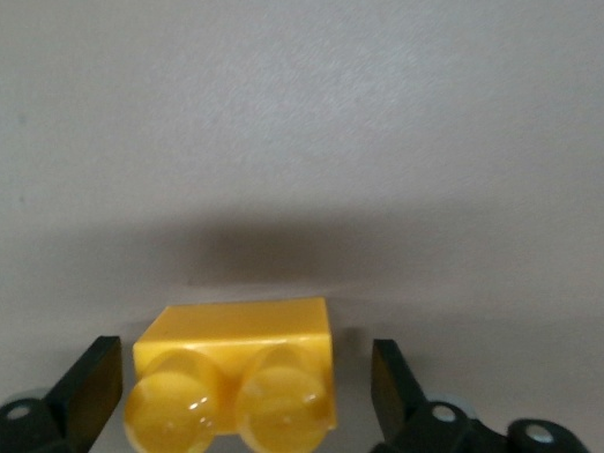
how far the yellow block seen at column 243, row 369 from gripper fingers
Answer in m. ~0.031 m
